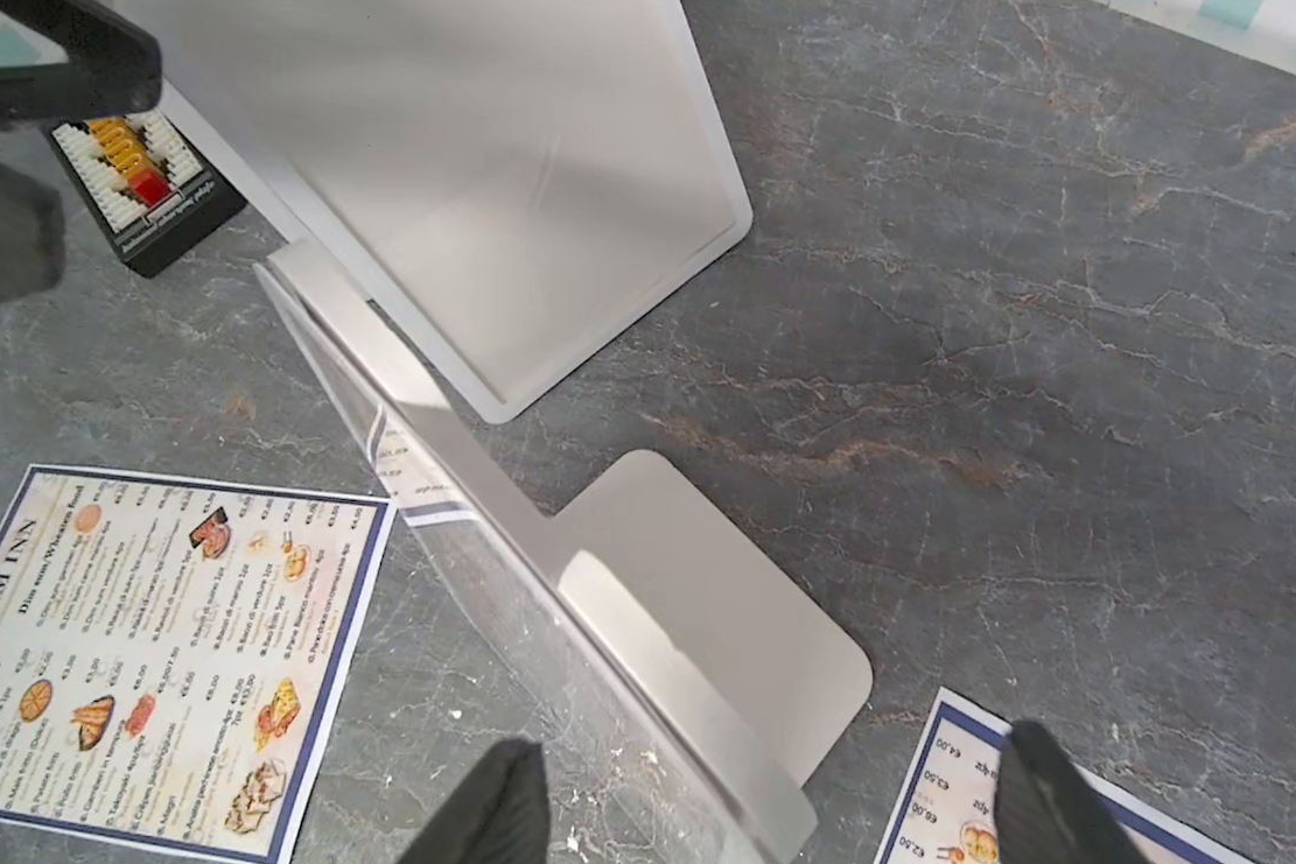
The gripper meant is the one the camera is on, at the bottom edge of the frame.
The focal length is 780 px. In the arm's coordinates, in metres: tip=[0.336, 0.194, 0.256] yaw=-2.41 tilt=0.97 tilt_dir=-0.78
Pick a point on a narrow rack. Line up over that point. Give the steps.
Narrow rack: at (625, 643)
Spot straight below the gripper: (784, 804)
Gap right in the image ~ -0.028 m
Gap up in the image ~ 0.024 m
Image right, in the arm's axes = (cos(yaw), sin(yaw)) = (cos(-2.41), sin(-2.41)) = (-0.744, -0.668)
Image up, in the arm's axes = (-sin(yaw), cos(yaw)) = (0.668, -0.744)
Move = gap right * image right + gap up * image up = -0.028 * (-0.744, -0.668) + 0.024 * (0.668, -0.744) = (0.037, 0.001) m
New position = tip + move = (0.336, 0.194) + (0.037, 0.001) = (0.373, 0.195) m
Distance to move = sqrt(0.037**2 + 0.001**2) = 0.037 m
Lined up before moving (within 0.02 m)? 0.037 >= 0.02, so no
